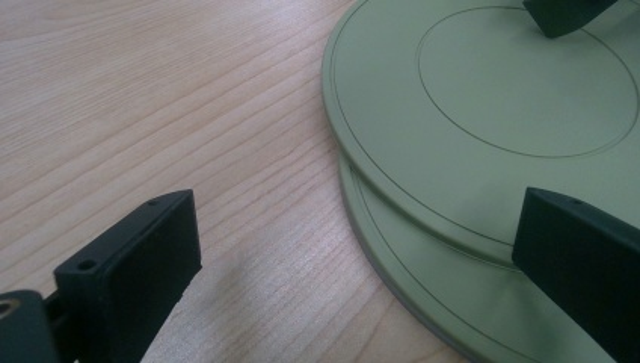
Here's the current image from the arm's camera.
3D dist the top plate near <489, 99> to the point at <174, 47>: 6.0 in
the top plate near <489, 99> observed depth: 5.2 in
direct distance the point at <575, 194>–the point at <94, 244>: 4.9 in
estimated 3D distance, the point at <181, 347> to the point at <606, 292>: 4.4 in
depth to the point at <593, 161>: 4.1 in
depth diff the point at <174, 47> - the point at <181, 347>: 2.5 in
larger camera distance the point at <198, 251> or the point at <94, 244>: the point at <198, 251>
farther from lens, the point at <606, 292> or the point at <575, 194>: the point at <575, 194>
